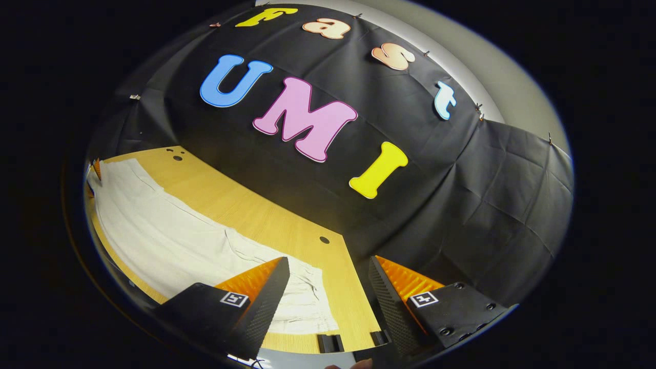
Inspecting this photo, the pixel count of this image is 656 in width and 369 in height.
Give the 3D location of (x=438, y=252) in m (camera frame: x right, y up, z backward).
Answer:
(0.615, -0.405, -0.708)

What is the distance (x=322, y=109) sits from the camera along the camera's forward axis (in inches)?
23.86

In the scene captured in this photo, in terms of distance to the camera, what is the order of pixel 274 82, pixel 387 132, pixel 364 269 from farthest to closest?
pixel 364 269, pixel 387 132, pixel 274 82

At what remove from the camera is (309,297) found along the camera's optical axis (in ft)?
1.177

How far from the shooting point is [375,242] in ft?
2.888

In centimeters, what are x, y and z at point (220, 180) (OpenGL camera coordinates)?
(-53.7, 4.8, -68.6)

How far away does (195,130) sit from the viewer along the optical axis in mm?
579

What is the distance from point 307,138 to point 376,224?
0.631 metres

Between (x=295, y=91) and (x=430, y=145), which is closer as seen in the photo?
(x=295, y=91)

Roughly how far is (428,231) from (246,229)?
886 mm

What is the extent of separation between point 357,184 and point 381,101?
1.493 ft

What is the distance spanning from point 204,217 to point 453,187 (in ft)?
3.935

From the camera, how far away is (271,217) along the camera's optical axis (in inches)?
26.87

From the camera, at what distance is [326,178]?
2.448 ft

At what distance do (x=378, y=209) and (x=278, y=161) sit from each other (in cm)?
57.5

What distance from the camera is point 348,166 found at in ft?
2.395

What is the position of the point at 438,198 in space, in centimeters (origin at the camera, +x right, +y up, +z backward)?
(62.7, -6.1, -79.0)

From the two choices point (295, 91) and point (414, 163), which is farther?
point (414, 163)

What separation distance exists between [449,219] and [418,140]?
1.735 ft

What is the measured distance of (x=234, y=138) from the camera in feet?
2.063

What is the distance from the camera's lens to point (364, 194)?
2.590 ft

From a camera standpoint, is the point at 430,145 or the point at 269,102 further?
the point at 430,145

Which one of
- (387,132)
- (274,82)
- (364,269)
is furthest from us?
(364,269)
